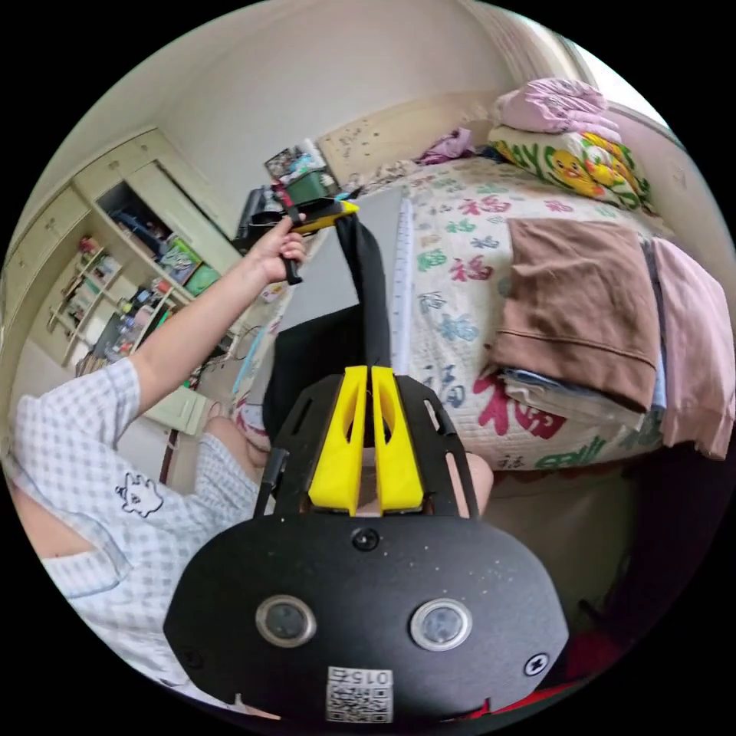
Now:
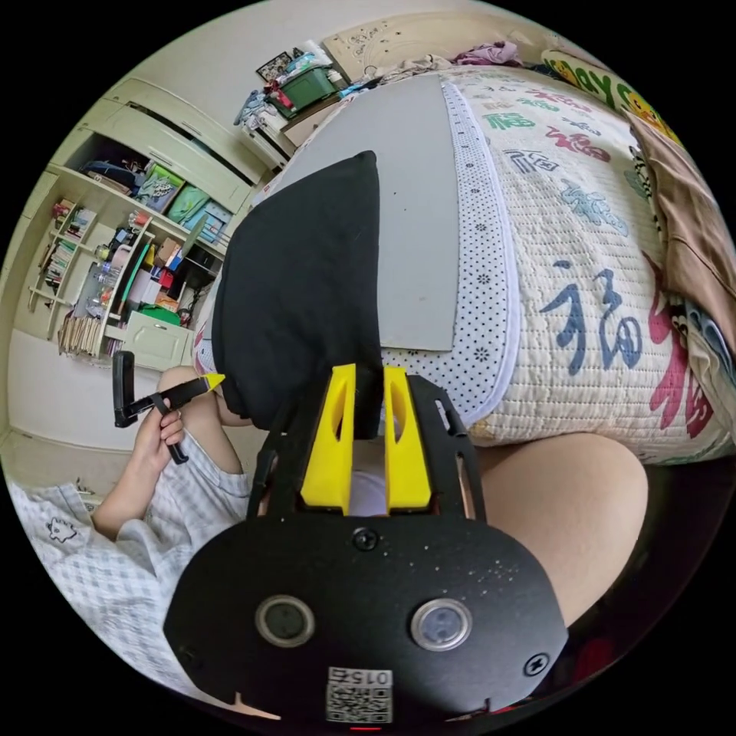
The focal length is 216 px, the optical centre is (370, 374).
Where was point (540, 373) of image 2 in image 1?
hidden
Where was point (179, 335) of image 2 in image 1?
[189, 397]
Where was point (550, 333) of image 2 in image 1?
hidden
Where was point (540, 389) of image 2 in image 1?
hidden
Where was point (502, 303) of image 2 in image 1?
hidden
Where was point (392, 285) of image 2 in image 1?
hidden
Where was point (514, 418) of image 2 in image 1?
hidden
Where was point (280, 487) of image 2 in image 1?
on the gripper
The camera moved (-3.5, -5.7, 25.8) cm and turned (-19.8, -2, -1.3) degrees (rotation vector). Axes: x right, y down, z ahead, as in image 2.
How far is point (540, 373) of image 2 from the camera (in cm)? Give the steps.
Same point in image 1: hidden, so can't triangulate
Depth by eye ≈ 13.0 cm
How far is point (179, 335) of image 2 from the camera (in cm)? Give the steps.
Same point in image 1: (189, 397)
Lens distortion: too large to triangulate
Depth by eye ≈ 138.0 cm
